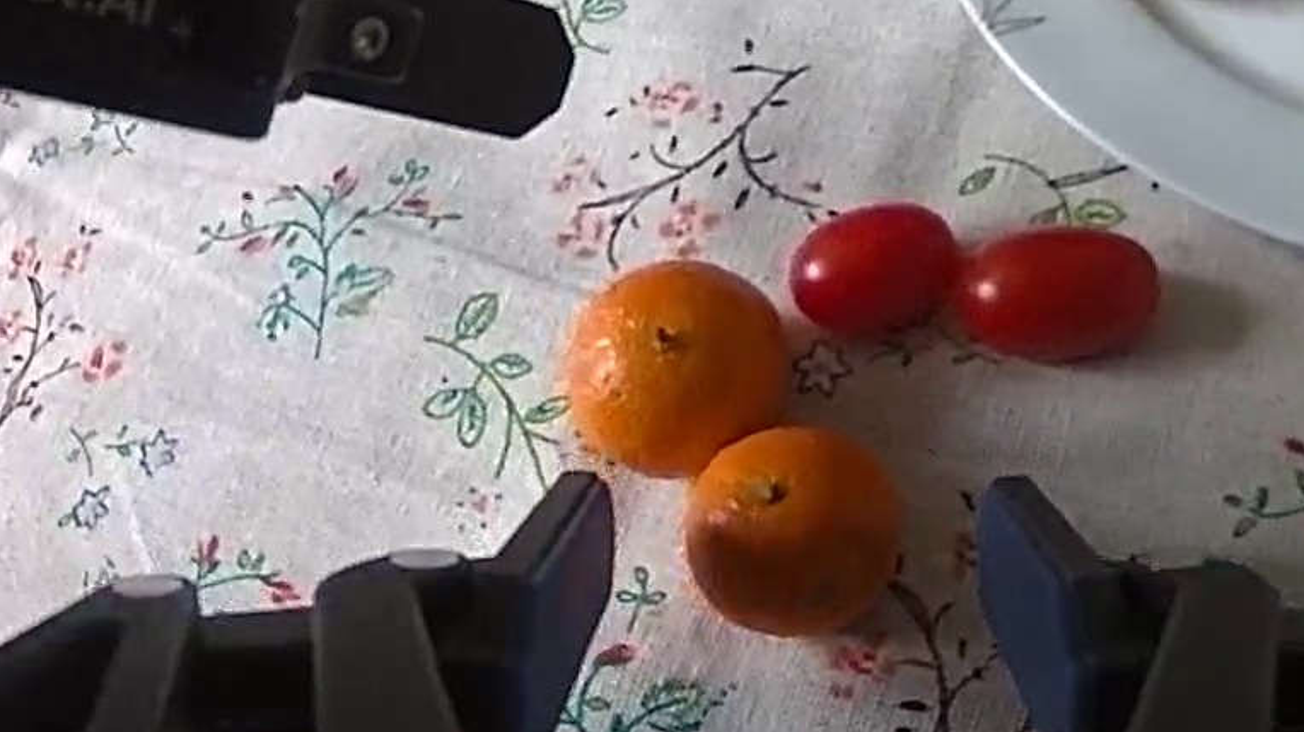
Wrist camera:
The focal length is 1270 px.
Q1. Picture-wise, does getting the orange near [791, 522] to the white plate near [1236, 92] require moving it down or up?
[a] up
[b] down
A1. [a]

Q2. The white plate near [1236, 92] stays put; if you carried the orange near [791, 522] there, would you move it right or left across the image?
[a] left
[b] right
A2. [b]

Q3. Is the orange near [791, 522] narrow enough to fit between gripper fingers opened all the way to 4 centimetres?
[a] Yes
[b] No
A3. [a]

